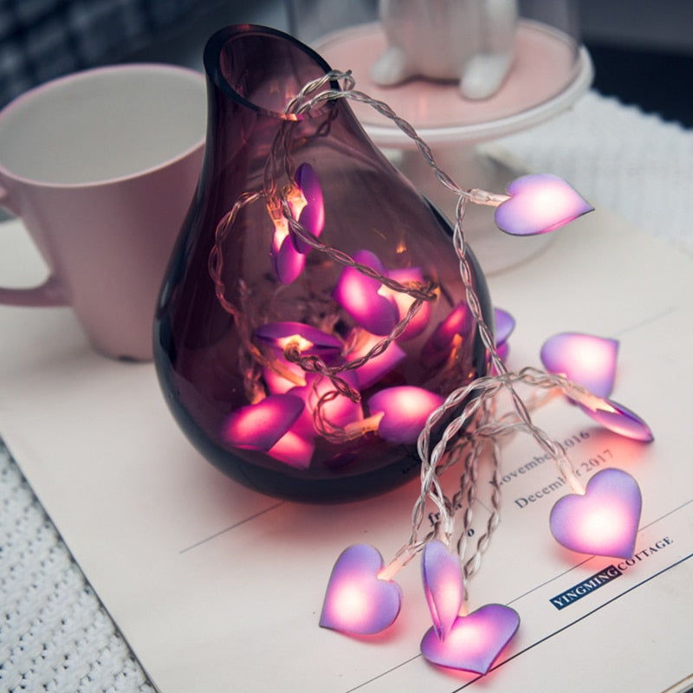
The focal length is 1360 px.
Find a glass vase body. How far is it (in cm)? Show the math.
Pixel: (258, 299)
Endpoints: (268, 29), (324, 500)
Span in pixels = sqrt((324 - 268)^2 + (500 - 29)^2) = 474 px
True span ≈ 17.8 cm
Distance = focal length * true span / span in pixels = 1360 * 17.8 / 474 = 51.1 cm
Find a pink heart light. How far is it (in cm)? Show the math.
Pixel: (473, 639)
Endpoints: (428, 660), (519, 618)
Span in pixels = sqrt((519 - 428)^2 + (660 - 618)^2) = 100 px
True span ≈ 3.5 cm
Distance = focal length * true span / span in pixels = 1360 * 3.5 / 100 = 47.6 cm
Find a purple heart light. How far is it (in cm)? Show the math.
Pixel: (539, 205)
Endpoints: (495, 214), (583, 197)
Span in pixels = sqrt((583 - 495)^2 + (214 - 197)^2) = 90 px
True span ≈ 3.0 cm
Distance = focal length * true span / span in pixels = 1360 * 3.0 / 90 = 45.3 cm
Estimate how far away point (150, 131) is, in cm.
64.7
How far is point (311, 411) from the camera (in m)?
0.507
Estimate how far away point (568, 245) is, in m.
0.668
